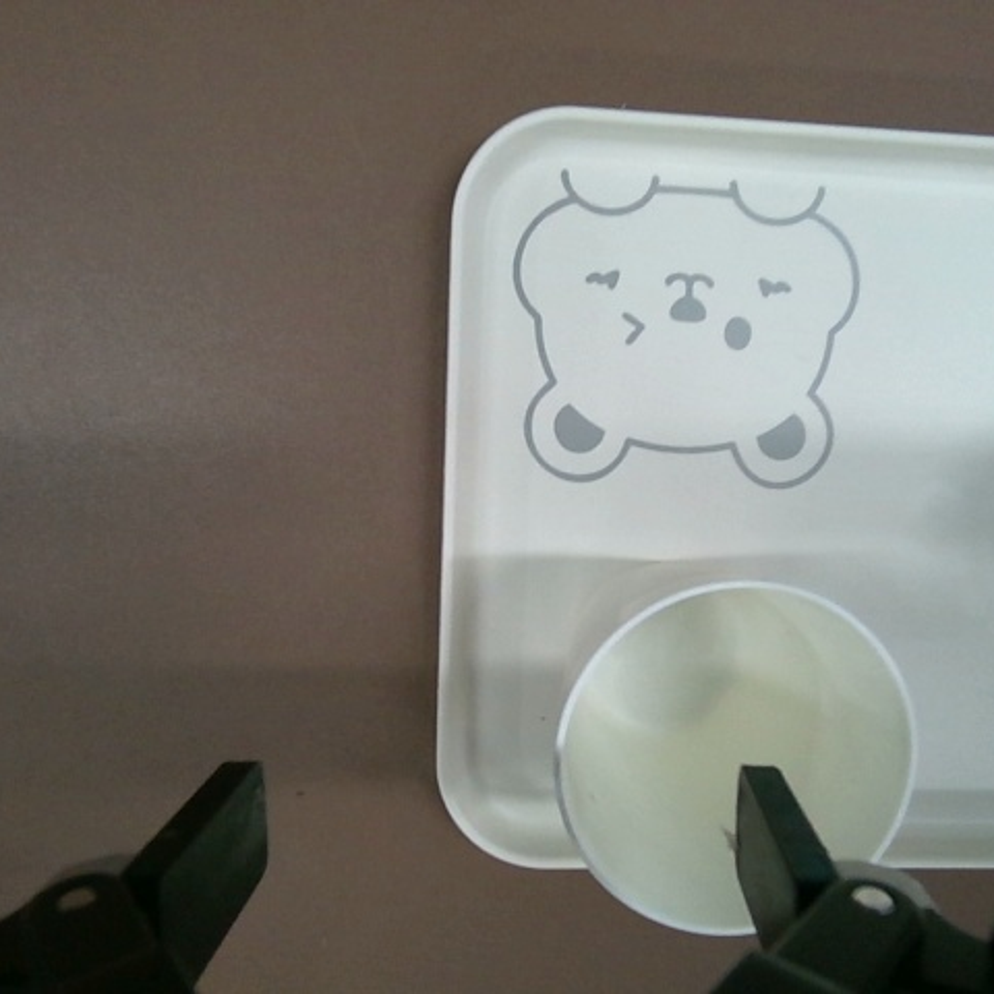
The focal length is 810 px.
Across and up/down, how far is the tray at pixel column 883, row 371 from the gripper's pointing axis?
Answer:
111 millimetres right and 96 millimetres up.
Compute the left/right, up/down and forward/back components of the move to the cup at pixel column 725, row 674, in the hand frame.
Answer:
64 millimetres right, 3 millimetres up and 85 millimetres forward.
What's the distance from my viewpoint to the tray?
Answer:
Around 244 millimetres.
